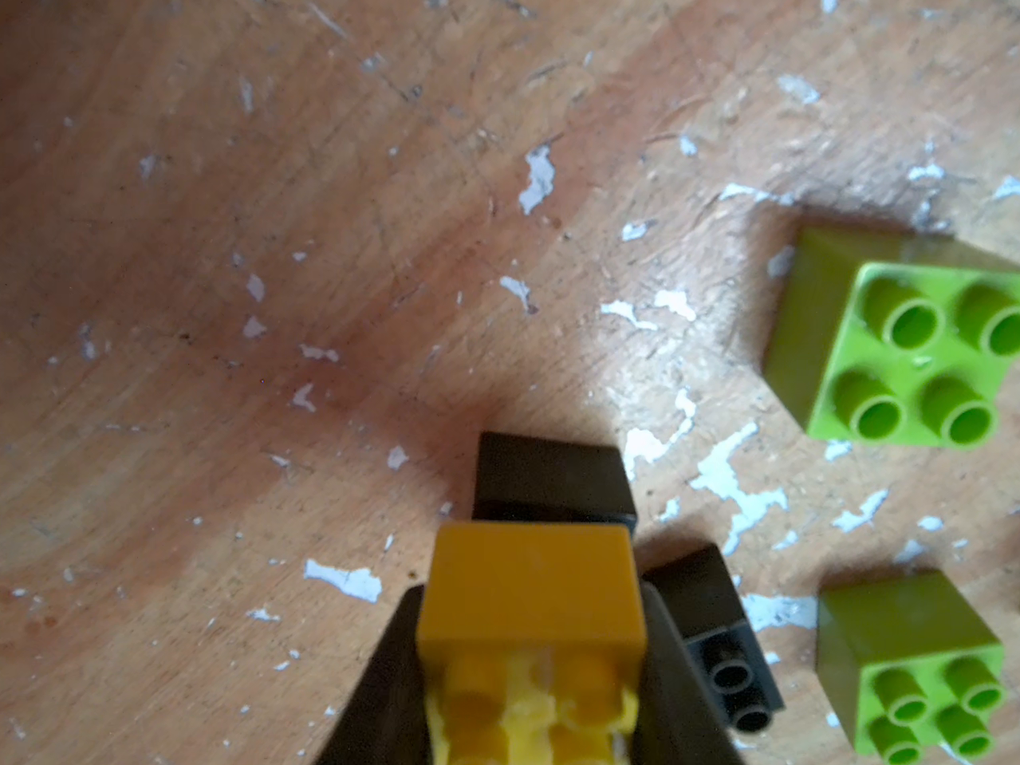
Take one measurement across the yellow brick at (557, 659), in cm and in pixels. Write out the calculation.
Real size: about 3.0 cm
Edges: (420, 656), (641, 661)
Size in pixels = sqrt((641 - 420)^2 + (661 - 656)^2) = 221 px
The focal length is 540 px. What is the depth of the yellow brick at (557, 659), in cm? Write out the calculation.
Distance = focal length * real size / size in pixels = 540 * 3.0 / 221 = 7.3 cm
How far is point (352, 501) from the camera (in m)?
0.123
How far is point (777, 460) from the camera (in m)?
0.122
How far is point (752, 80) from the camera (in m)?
0.092
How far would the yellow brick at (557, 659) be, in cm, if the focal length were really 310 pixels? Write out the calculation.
Distance = focal length * real size / size in pixels = 310 * 3.0 / 221 = 4.2 cm
